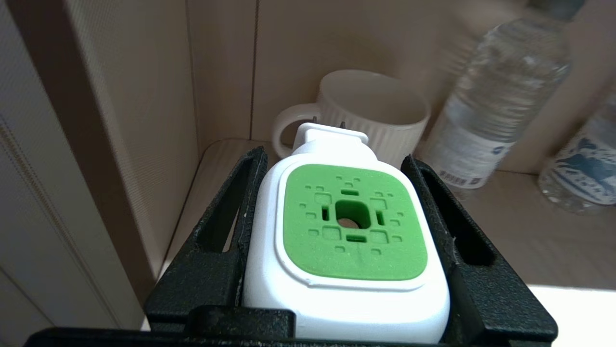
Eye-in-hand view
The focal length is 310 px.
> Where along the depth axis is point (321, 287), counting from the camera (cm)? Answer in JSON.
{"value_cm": 7}
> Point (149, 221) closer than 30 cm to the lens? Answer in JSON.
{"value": true}
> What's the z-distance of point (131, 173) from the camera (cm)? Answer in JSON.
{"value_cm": 14}
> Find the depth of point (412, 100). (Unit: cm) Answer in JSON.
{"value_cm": 26}
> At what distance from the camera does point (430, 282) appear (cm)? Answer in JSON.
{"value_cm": 7}
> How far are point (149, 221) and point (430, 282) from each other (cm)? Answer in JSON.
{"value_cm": 16}
